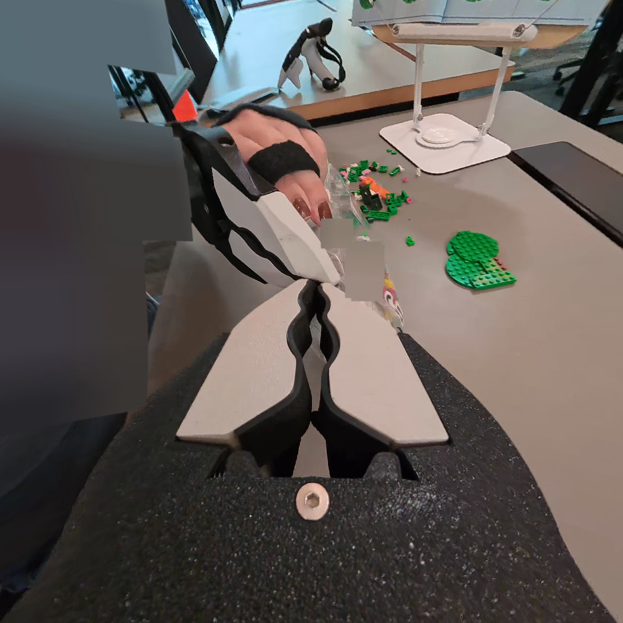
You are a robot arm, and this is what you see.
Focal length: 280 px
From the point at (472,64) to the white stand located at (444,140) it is 0.329 m.
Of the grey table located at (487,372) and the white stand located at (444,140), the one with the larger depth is the white stand.
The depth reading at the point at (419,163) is 0.501 m.
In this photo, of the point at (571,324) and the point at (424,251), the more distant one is the point at (424,251).
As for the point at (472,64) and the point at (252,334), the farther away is the point at (472,64).
